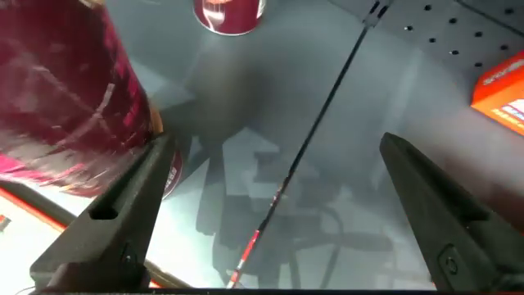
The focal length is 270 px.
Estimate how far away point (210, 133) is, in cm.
22.6
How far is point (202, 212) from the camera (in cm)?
20.2
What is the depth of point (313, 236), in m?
0.21
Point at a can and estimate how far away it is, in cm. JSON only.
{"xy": [230, 16], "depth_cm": 23.8}
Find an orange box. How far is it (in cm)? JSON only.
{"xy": [499, 87], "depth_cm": 24.3}
